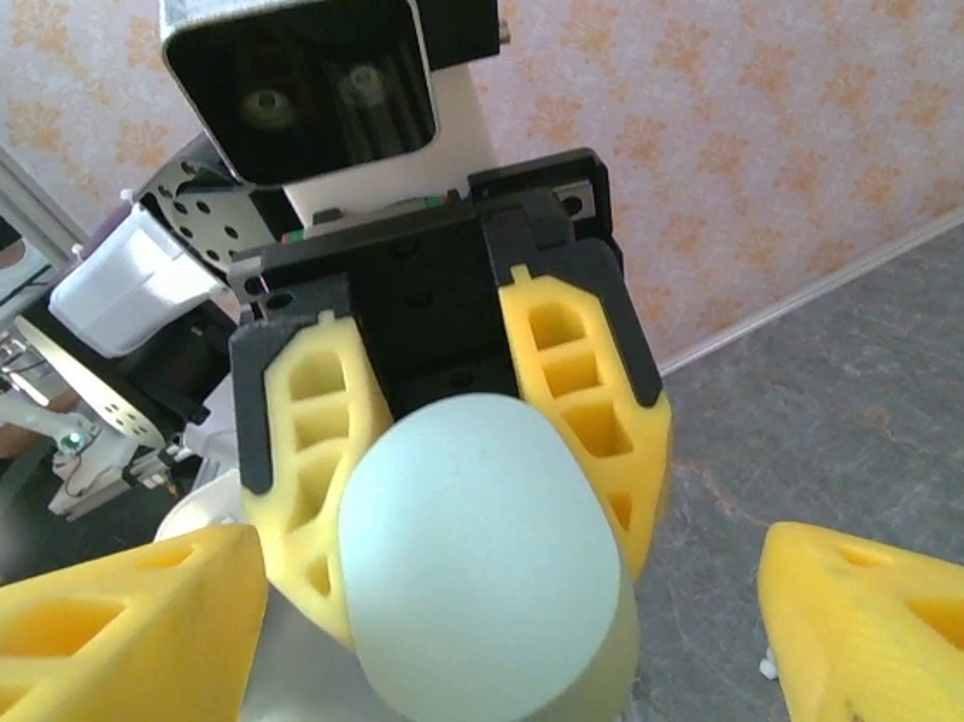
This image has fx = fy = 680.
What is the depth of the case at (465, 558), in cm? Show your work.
Actual size: about 4.1 cm
Edge pixels: (341, 558), (622, 558)
Size in pixels = 622 - 341 = 281 px
Distance from the camera = focal length * actual size / size in pixels = 680 * 4.1 / 281 = 9.9 cm
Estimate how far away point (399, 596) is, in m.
0.094
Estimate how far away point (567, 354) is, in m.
0.132
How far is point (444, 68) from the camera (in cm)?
13.8
